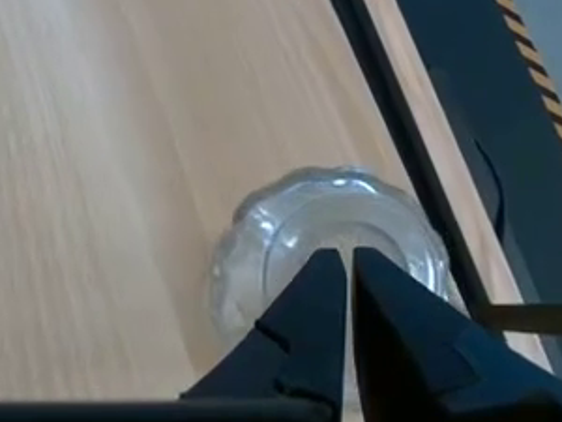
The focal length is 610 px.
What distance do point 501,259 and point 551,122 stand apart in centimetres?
109.3

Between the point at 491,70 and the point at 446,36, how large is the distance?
0.119m

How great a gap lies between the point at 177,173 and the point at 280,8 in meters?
0.087

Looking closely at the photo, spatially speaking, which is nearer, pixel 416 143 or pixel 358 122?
pixel 358 122

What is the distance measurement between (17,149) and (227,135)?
8.4cm

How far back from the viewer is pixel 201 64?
25.5 centimetres

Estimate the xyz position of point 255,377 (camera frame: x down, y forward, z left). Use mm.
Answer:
(17, 63, 3)

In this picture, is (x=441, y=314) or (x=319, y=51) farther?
(x=319, y=51)

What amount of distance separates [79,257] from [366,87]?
0.138 m

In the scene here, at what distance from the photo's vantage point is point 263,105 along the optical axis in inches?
10.05

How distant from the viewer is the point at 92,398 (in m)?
0.230

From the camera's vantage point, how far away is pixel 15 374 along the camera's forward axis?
8.96 inches

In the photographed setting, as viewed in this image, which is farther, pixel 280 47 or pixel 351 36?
pixel 351 36

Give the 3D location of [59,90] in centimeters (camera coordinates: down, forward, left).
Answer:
(-4.9, 24.7, 9.1)

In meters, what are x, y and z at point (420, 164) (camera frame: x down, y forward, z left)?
(-0.022, 0.285, -0.066)

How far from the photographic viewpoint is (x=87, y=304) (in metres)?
0.234

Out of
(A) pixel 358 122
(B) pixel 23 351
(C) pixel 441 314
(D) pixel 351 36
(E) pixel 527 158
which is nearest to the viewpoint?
(C) pixel 441 314

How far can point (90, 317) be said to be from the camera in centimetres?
23.4

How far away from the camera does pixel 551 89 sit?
1281mm

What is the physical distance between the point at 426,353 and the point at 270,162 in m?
0.188

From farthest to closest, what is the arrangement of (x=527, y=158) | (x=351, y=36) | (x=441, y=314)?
(x=527, y=158)
(x=351, y=36)
(x=441, y=314)

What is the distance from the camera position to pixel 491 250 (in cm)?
29.6

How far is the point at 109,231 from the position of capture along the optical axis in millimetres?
240
